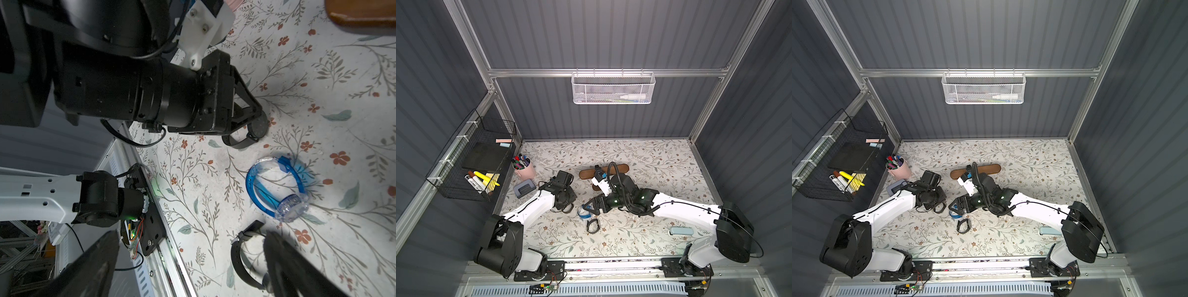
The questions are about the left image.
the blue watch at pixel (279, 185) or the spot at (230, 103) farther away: The blue watch at pixel (279, 185)
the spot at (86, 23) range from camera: 80 millimeters
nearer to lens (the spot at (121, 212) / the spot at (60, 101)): The spot at (60, 101)
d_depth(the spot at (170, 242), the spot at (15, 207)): 98 millimeters
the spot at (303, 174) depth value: 218 millimeters
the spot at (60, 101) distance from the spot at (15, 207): 225 millimeters
